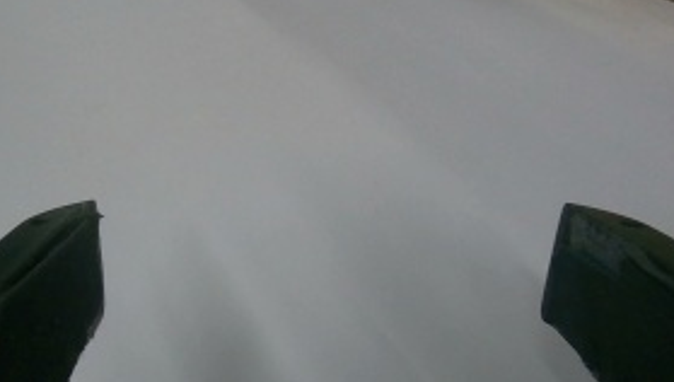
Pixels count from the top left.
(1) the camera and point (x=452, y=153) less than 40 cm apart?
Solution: Yes
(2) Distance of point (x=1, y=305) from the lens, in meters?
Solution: 0.058 m
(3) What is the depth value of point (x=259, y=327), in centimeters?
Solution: 14.4 cm
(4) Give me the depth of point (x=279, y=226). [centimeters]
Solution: 16.6 cm
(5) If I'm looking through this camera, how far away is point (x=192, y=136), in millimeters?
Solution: 193 mm
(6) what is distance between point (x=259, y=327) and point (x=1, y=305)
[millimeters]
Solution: 91 mm
